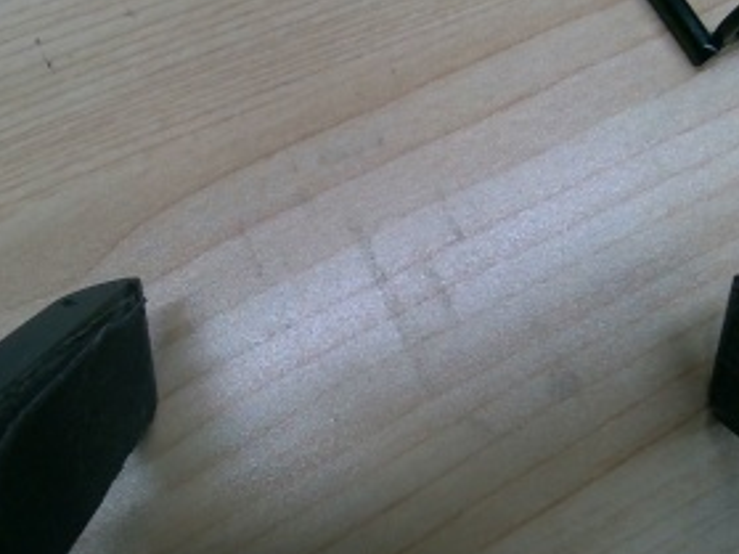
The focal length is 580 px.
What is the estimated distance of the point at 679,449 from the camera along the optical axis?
3.73 inches

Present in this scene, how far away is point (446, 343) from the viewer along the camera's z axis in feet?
0.329

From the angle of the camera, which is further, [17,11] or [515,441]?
[17,11]

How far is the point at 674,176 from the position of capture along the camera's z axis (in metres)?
0.106

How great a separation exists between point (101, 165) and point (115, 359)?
0.050 m

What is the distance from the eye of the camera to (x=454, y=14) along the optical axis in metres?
0.116

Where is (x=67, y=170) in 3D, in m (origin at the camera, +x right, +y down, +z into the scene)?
(-0.058, -0.020, 0.110)

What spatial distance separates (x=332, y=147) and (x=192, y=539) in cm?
7.3

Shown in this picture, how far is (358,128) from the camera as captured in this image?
0.362 feet

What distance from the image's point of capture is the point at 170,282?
0.342 ft

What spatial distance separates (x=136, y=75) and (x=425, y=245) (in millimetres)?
67

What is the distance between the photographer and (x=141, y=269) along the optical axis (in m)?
0.105

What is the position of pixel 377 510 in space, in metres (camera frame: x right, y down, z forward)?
(0.001, 0.038, 0.095)

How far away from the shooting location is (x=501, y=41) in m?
0.114

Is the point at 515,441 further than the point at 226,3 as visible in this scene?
No

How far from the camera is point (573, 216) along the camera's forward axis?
10.5 centimetres

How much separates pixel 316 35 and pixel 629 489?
101 millimetres

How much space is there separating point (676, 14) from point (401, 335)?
8.4 cm

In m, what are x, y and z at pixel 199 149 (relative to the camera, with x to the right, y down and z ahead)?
(-0.033, -0.024, 0.110)

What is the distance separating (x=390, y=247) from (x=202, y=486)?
0.052 meters
